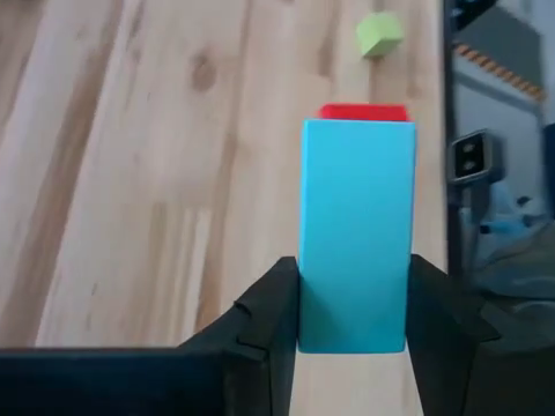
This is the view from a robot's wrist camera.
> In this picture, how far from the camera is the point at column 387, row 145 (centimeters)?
Around 9.3 cm.
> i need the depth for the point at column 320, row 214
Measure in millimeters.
Around 96 mm.
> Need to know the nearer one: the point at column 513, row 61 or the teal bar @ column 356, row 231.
The teal bar @ column 356, row 231, it seems.
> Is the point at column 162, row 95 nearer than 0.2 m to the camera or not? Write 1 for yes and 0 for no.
0
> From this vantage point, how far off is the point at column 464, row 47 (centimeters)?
I'd say 185.4 cm.
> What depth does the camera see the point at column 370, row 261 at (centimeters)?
Approximately 9.7 cm.
